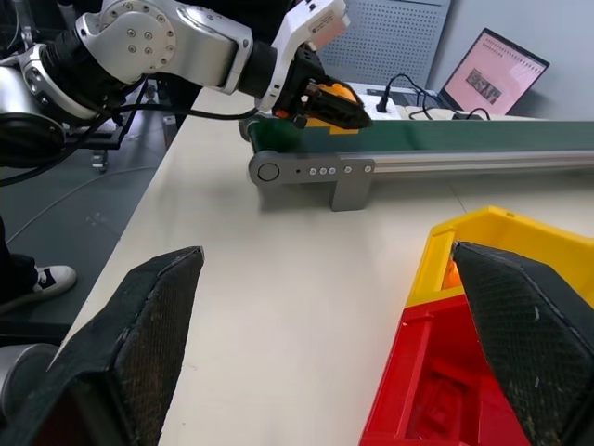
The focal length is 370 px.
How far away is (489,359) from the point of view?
84 millimetres

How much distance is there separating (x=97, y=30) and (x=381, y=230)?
0.319 meters

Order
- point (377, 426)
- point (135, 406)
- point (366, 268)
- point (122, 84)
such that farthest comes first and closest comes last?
point (366, 268) > point (122, 84) > point (377, 426) > point (135, 406)

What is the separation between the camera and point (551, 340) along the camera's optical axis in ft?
0.211

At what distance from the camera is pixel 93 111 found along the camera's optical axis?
31.3 centimetres

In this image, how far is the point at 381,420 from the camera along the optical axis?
208 millimetres

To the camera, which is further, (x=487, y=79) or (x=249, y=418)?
(x=487, y=79)

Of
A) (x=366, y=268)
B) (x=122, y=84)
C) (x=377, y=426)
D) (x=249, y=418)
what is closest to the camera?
(x=377, y=426)

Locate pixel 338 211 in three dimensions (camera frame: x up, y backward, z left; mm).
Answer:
(14, -422, -53)

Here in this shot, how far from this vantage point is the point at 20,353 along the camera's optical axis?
0.358m

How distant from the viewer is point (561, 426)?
0.063 m

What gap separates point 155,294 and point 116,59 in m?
0.278

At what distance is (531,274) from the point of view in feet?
0.241

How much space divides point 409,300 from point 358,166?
0.522 feet

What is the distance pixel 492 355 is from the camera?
8.2 cm

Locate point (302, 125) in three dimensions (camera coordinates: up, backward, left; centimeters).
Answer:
(9.5, -35.8, -1.0)

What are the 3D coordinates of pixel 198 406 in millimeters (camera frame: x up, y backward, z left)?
(-122, -243, 63)

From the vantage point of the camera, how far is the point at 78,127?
0.328 meters

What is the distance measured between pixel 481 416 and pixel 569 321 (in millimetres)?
199

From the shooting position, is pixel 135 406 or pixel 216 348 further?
pixel 216 348

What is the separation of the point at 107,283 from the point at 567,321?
323 mm

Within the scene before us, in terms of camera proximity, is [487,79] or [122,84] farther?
[487,79]

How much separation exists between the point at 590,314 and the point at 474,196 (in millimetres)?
461
